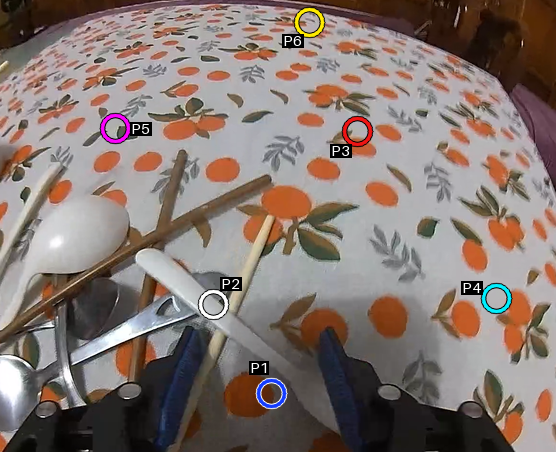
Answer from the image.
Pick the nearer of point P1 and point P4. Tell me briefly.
Point P1 is closer to the camera.

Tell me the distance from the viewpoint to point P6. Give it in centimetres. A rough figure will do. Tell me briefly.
Close to 37 cm.

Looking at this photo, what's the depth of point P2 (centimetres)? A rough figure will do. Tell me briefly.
Point P2 sits about 12 cm away.

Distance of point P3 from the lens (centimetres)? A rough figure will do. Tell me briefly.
About 21 cm from the camera.

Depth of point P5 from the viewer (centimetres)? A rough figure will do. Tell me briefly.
Roughly 20 cm from the viewpoint.

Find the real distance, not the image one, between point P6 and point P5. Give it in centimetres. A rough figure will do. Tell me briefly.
About 33 cm.

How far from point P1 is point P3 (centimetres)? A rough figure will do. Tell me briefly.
I'd say 18 cm.

